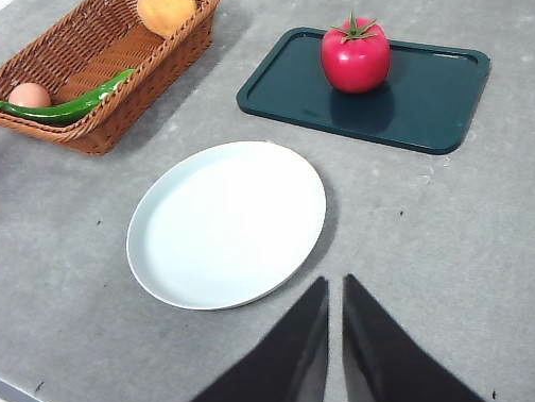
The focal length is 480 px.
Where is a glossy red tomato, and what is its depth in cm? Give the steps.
Location: (356, 56)
Edge pixels: (324, 75), (386, 37)
Size in pixels = √((386 - 324)² + (75 - 37)²) = 73 px
Real size ≈ 7.6 cm
Distance from the camera = focal length × real size / size in pixels = 480 × 7.6 / 73 = 50.0 cm
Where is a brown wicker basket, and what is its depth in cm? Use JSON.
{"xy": [90, 56], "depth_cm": 65.1}
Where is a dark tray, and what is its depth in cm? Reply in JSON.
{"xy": [431, 100], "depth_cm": 52.2}
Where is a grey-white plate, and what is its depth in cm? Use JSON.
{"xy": [226, 222], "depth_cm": 45.3}
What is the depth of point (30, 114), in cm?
53.0
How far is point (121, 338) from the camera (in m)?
0.395
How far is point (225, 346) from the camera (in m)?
0.379
